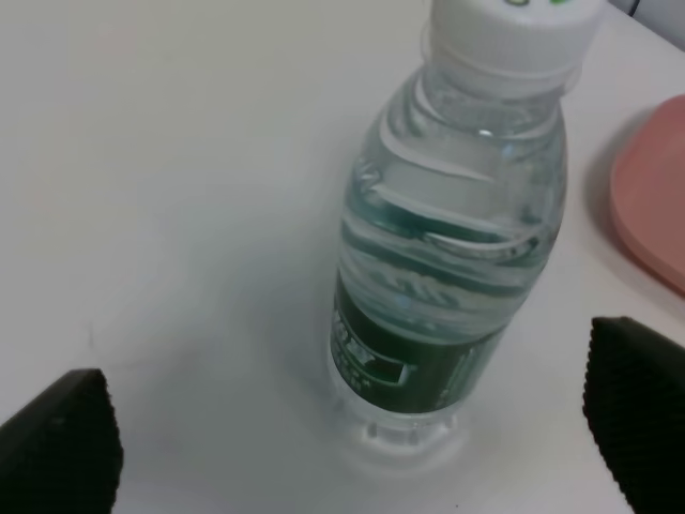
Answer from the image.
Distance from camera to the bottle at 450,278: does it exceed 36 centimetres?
Nope.
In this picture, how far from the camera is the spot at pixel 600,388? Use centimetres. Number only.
10.9
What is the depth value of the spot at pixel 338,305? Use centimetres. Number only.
20.9
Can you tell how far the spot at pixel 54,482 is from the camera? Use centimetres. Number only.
9.2
